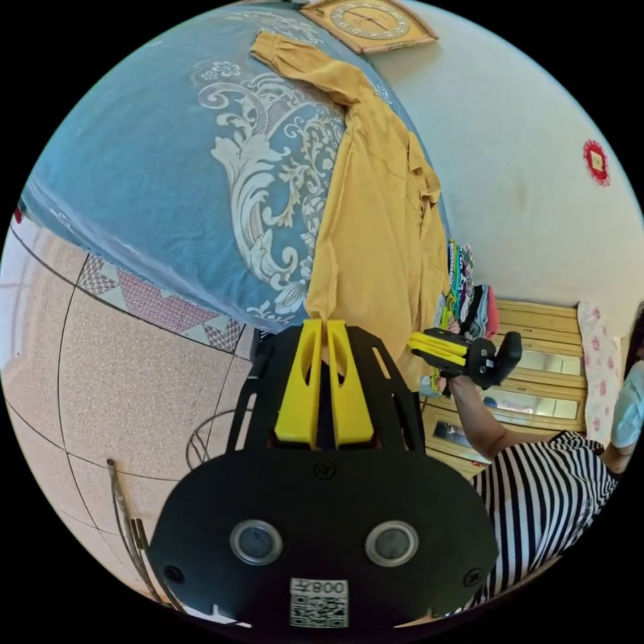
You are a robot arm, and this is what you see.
For this image, determine the depth of the point at (447, 215). I need it in inches. No need to be exact. Digits only.
38

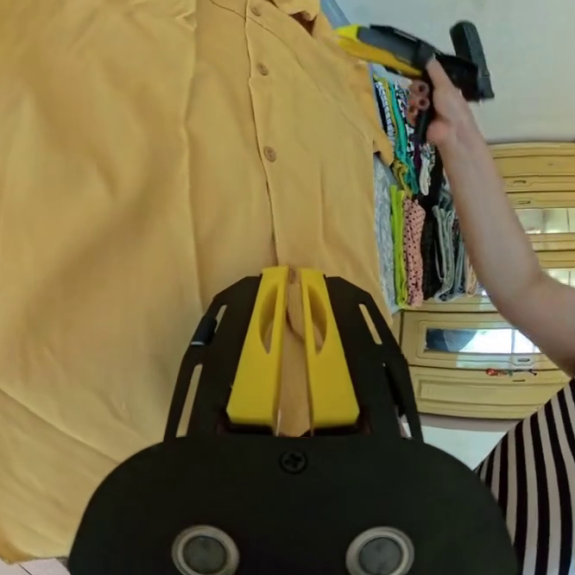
For this image, determine the depth of the point at (431, 275). I need it in inches. No need to be exact. Digits only.
39

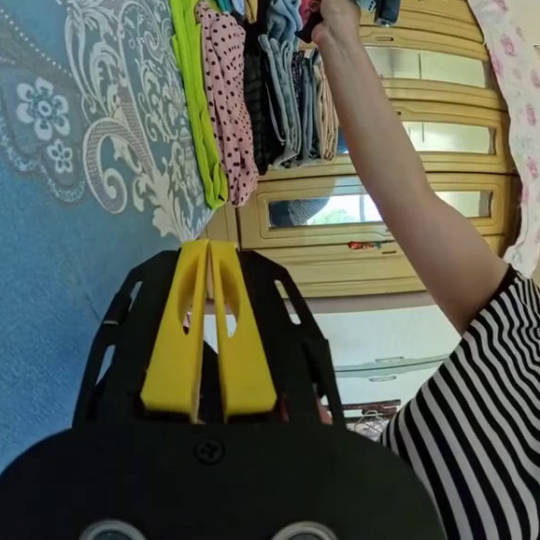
For this image, determine the depth of the point at (319, 217). I need it in inches. No need to be exact. Digits only.
61

